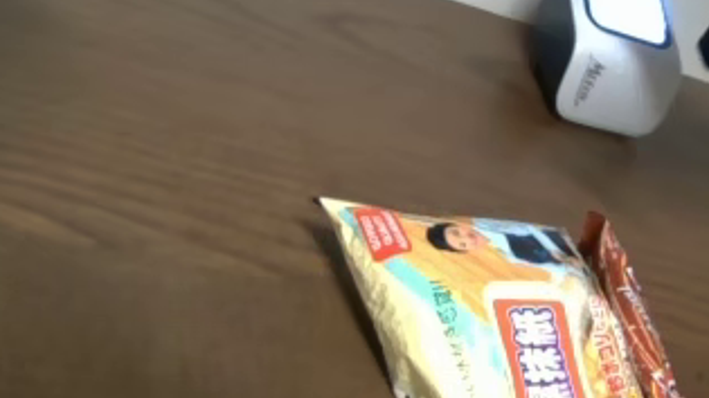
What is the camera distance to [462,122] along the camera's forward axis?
1.499 ft

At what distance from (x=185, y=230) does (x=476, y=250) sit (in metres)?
0.12

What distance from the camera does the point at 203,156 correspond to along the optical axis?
0.36 meters

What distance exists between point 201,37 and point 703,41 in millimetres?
273

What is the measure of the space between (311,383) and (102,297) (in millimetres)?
83

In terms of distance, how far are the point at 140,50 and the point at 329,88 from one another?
10.3cm

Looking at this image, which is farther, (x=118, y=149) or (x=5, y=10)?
(x=5, y=10)

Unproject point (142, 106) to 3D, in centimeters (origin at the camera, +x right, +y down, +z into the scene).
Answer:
(-10.1, -4.4, 37.8)

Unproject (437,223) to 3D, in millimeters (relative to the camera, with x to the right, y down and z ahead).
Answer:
(35, 10, 300)

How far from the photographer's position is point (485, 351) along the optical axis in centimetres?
26.3

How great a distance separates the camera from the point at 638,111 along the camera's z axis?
0.49 m

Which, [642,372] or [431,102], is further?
[431,102]

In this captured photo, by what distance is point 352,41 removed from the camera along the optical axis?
19.28 inches

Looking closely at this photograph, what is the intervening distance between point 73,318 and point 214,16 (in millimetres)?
240

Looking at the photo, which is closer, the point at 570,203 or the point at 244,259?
the point at 244,259

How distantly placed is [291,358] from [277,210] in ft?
0.28

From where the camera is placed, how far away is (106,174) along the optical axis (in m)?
0.34

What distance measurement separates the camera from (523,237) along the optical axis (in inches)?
12.26

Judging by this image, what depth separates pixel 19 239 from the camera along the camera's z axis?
0.30 metres

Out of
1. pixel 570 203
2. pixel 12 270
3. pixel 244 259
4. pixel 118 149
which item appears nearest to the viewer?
pixel 12 270

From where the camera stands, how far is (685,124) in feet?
1.84

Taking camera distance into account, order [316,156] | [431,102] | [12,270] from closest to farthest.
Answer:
[12,270]
[316,156]
[431,102]

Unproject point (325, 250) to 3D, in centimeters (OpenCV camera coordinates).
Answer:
(-1.2, 2.4, 33.7)
